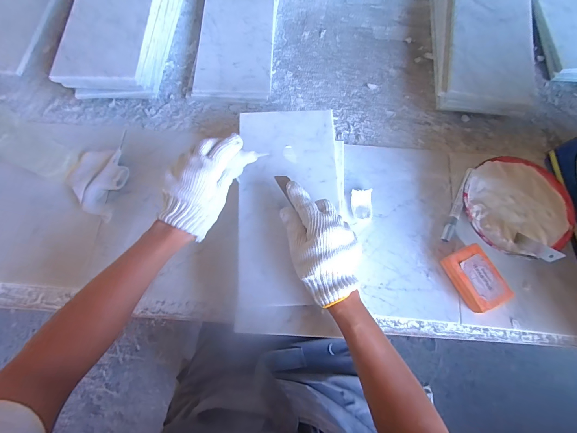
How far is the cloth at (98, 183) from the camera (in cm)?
50.5
